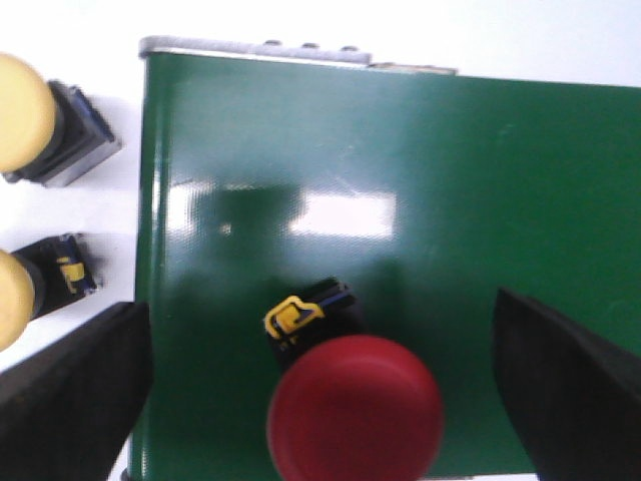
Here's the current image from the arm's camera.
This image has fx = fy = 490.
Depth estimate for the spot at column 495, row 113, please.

184 mm.

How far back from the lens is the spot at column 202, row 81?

171 mm.

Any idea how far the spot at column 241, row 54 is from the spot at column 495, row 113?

95 mm.

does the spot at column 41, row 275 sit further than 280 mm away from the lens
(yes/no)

No.

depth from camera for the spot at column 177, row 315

173 mm.

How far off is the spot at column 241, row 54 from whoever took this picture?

172 mm.

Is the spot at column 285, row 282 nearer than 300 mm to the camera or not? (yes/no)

Yes.

